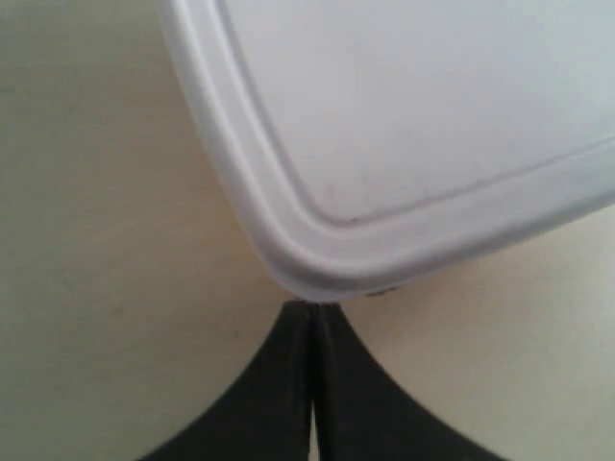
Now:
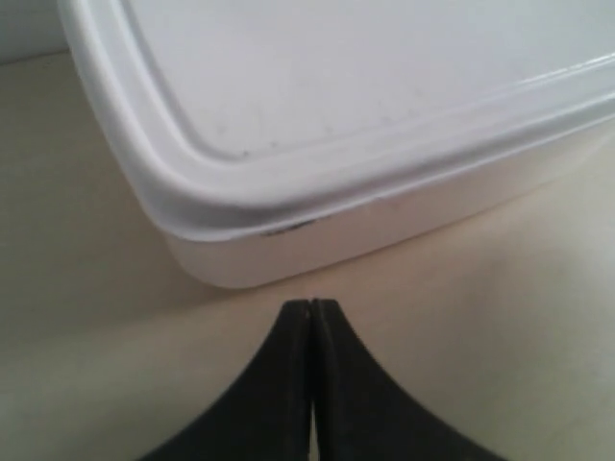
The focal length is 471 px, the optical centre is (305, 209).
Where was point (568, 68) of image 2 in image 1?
out of view
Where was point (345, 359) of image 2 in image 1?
on the gripper
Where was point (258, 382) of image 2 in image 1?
on the gripper
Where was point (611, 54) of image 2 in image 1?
out of view
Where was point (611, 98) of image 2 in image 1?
out of view
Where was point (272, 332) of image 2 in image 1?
on the gripper
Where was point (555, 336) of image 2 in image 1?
out of view
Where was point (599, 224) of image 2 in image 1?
out of view
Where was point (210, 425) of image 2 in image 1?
on the gripper
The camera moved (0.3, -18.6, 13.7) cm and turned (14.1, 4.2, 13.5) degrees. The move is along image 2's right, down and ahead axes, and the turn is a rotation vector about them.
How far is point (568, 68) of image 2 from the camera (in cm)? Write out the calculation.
Match in image 1: out of view, so can't triangulate
Depth ≈ 13.7 cm
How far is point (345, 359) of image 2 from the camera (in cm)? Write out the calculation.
Match in image 1: it moves with the camera, so can't triangulate
Depth ≈ 8.6 cm
